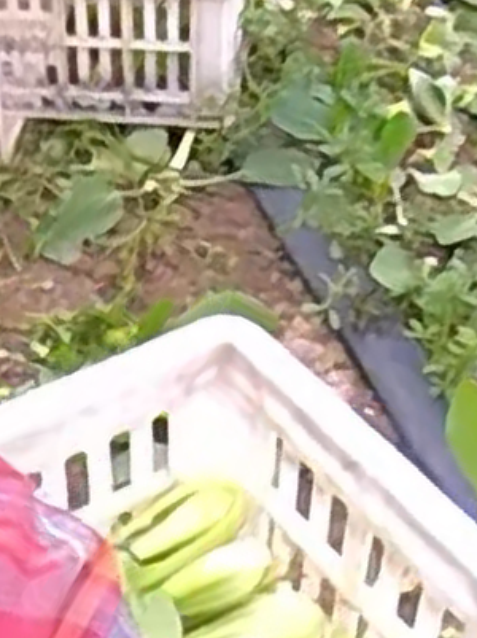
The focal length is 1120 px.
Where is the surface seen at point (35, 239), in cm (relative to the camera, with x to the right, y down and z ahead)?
(-20.1, -7.9, 109.7)

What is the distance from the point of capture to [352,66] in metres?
1.466

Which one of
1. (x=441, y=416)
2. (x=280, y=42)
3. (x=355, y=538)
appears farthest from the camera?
(x=280, y=42)

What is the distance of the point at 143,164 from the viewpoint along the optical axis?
1205 millimetres

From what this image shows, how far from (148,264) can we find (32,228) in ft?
0.412

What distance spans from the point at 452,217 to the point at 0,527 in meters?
0.930

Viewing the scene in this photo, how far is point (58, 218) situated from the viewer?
1.127 m

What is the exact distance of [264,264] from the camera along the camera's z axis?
1111 mm

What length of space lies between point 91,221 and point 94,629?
0.840 metres

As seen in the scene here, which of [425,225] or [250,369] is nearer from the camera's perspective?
[250,369]

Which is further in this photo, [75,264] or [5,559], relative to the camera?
[75,264]

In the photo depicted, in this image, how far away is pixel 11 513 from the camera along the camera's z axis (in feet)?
1.039

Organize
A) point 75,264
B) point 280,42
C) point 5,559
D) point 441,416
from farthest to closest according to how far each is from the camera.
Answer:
point 280,42 → point 75,264 → point 441,416 → point 5,559

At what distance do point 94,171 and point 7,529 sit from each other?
925mm

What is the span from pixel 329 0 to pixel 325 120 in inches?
17.48

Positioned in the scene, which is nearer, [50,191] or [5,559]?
[5,559]

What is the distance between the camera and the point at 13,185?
1156 mm

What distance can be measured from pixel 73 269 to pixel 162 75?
28.1 centimetres

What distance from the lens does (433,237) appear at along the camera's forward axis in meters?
1.154

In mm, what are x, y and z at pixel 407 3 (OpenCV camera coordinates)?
(247, -461, 1637)

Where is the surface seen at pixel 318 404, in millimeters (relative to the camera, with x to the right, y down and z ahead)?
(37, 40, 533)

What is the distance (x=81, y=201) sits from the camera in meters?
1.167

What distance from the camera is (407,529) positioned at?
49.5 cm
